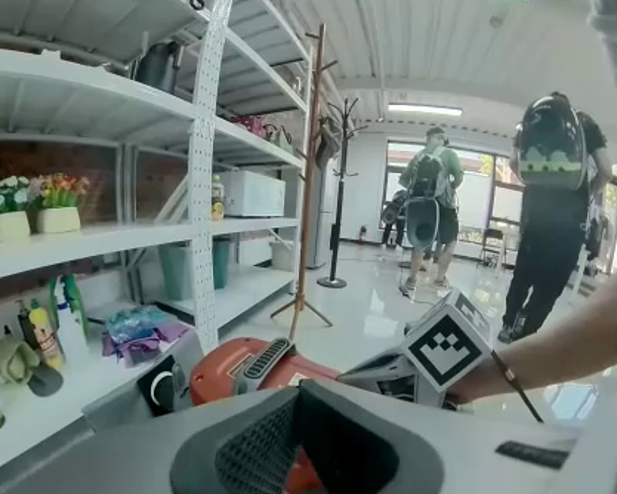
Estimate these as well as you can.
1. How far does the camera sit from the surface at <138, 318>, in m? Number only.
0.66
2. What distance is the surface at <244, 119> from the camera at, in m? Number only.
1.22
3. the surface at <101, 386> further from lens than the surface at <496, 198>
nope
